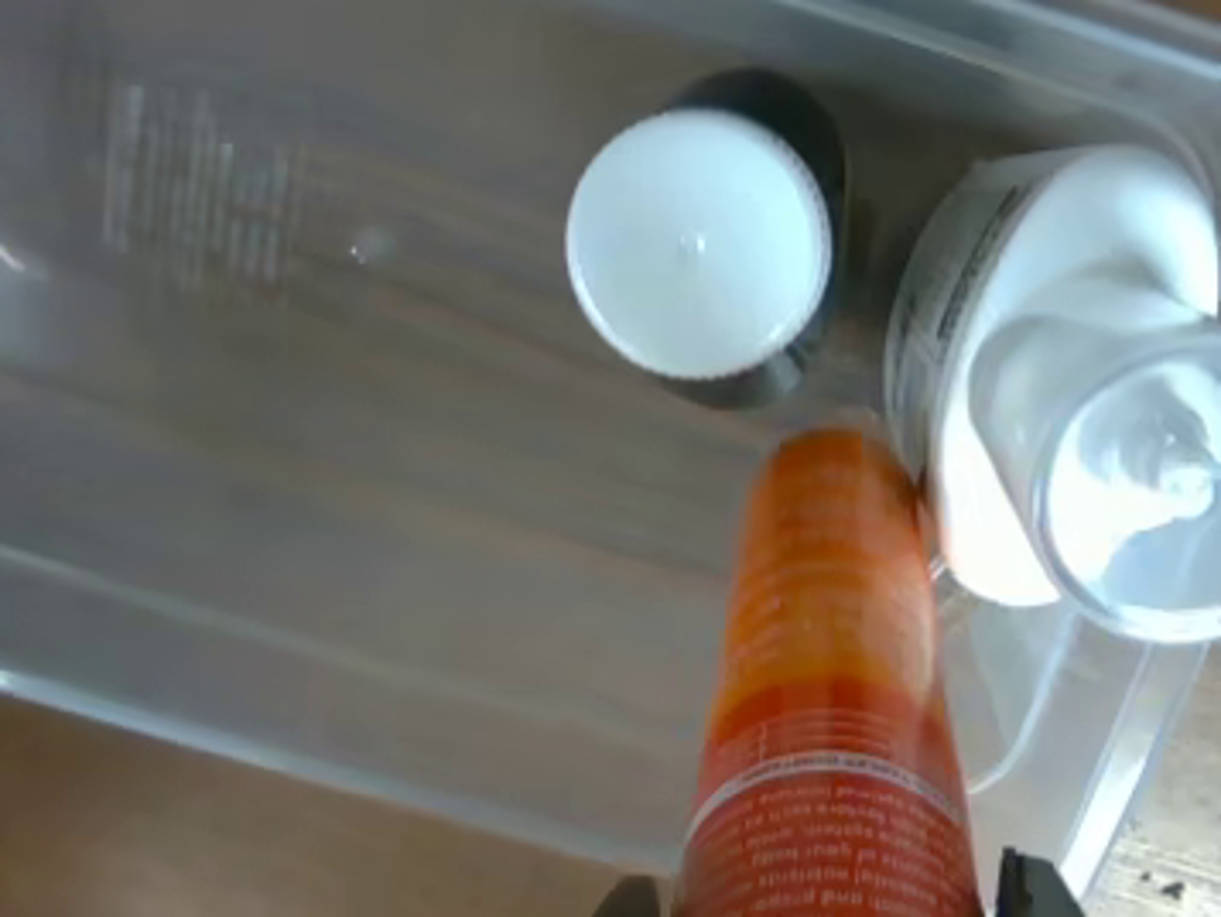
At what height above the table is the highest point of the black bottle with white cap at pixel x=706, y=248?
Around 4.6in
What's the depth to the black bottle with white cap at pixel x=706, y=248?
Around 4.9in
